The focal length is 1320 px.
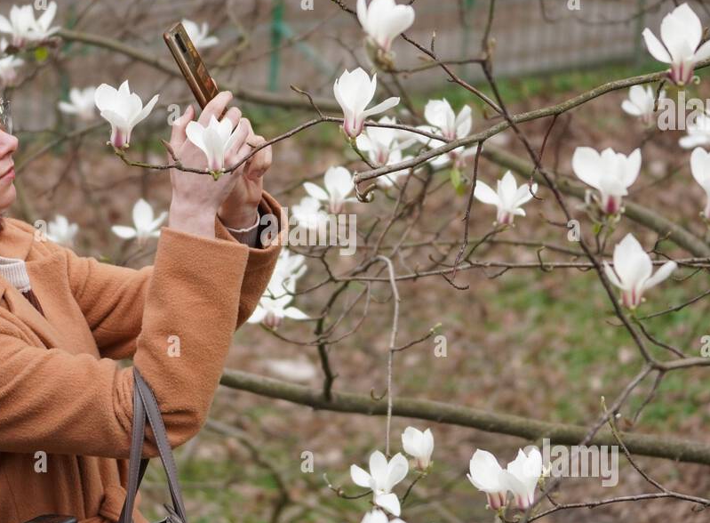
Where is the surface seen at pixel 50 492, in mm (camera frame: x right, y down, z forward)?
(-467, 353, 2005)

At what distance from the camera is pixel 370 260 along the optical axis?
287cm

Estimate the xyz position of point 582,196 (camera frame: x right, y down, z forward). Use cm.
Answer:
(60, -17, 351)

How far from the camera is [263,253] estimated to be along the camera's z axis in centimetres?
206

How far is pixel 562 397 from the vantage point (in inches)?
242

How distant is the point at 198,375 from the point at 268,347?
5019 mm

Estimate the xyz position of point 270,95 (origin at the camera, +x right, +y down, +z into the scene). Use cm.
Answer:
(-26, -51, 403)

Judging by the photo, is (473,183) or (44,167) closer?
(473,183)

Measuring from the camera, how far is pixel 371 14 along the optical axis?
74.0 inches

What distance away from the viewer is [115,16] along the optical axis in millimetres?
5260

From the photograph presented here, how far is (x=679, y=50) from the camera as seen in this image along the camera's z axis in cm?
188

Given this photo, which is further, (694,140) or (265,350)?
(265,350)

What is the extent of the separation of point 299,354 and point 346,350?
25 centimetres

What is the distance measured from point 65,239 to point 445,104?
4.35 feet

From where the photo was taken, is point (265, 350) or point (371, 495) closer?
point (371, 495)

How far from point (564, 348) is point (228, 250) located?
4.85 metres

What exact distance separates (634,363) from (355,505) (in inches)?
71.5

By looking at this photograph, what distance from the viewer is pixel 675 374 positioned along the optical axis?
19.6ft

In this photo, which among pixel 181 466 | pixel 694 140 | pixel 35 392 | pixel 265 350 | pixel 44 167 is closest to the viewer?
pixel 35 392

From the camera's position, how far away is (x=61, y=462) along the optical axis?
6.62 feet

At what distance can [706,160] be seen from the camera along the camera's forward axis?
206 centimetres

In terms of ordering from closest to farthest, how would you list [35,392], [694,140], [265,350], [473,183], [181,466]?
[35,392] < [473,183] < [694,140] < [181,466] < [265,350]

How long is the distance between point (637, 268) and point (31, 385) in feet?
2.94
